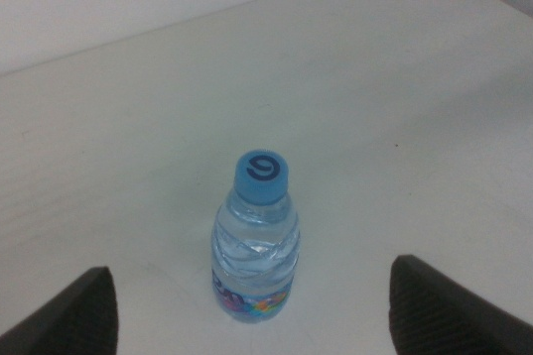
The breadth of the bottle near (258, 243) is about 6.4 cm.
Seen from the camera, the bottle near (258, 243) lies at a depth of 29.8 cm.
